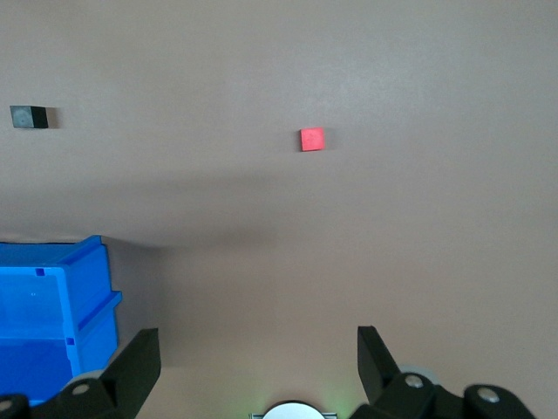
Operator: Does the black cube at (26,117) sit sideways between the bright red matte cube at (312,137) and the image's right edge?
Robot: no
Operator: If a cover slid in from the right edge of the image, would the black cube at (26,117) be hidden before or after the bright red matte cube at (312,137)?
Robot: after
